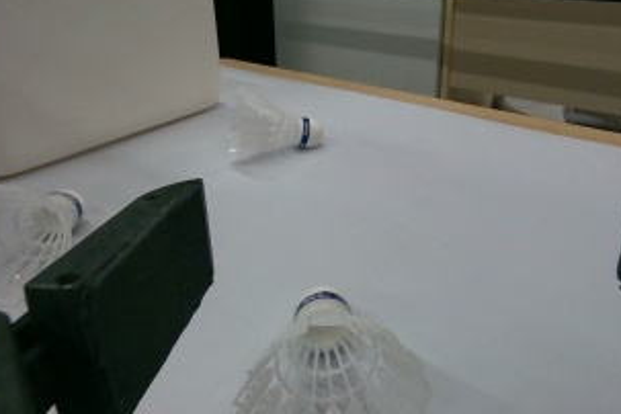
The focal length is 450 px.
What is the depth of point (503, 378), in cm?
18.6
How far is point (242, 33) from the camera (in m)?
1.55
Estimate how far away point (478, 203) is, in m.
0.31
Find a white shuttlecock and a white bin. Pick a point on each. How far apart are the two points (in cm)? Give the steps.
White shuttlecock: pixel (267, 132), depth ≈ 38.2 cm
White bin: pixel (93, 68), depth ≈ 36.4 cm
Offset in the image plane ≈ 14.9 cm
Depth offset = 38.2 - 36.4 = 1.8 cm
Total distance = √(offset in the image plane² + depth offset²) = √(14.9² + 1.8²) = 15.0 cm
